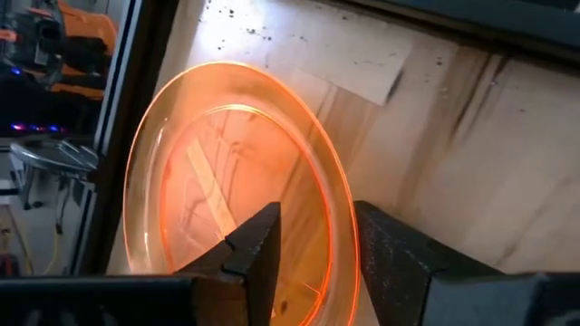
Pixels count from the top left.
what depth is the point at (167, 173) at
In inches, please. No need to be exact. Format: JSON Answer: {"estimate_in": 7}
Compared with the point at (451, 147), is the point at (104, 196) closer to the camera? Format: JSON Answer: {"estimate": false}
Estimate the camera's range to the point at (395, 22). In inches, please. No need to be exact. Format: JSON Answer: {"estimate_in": 4}
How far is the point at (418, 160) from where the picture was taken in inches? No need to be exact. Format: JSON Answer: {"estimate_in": 3}
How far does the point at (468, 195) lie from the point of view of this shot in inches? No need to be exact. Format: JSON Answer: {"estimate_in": 3}
